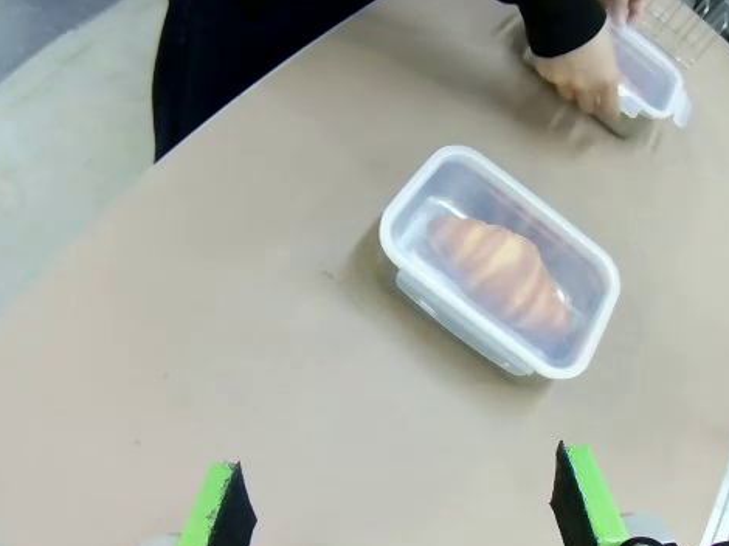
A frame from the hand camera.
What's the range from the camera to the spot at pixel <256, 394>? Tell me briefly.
Somewhere near 15.3 inches.
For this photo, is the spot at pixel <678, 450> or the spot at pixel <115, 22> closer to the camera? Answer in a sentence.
The spot at pixel <678, 450> is in front.
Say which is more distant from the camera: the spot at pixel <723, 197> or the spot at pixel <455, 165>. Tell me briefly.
The spot at pixel <723, 197>, I'd say.
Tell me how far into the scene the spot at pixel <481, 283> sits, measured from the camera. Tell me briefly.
Somewhere near 17.1 inches.
